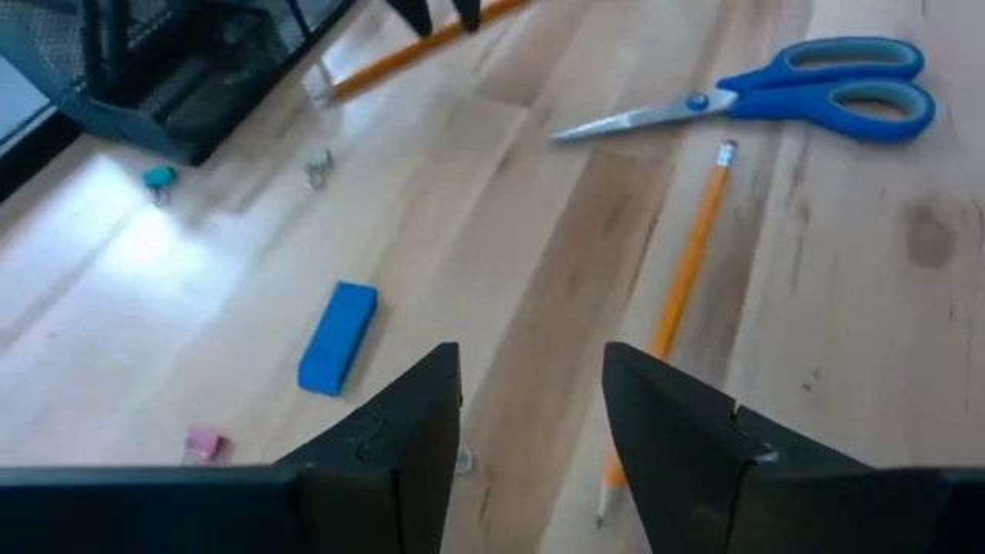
Q1. Sanity check: how long is the blue block really? Report lengths in millimetres.
A1. 51mm

Q2. What's the length of the vector from the blue block at x=336, y=334 to the scissors at x=785, y=99? Report lengths in millimetres.
A2. 249mm

Q3. How far away from the viewer does the blue block sit? Report lengths in millimetres.
A3. 220mm

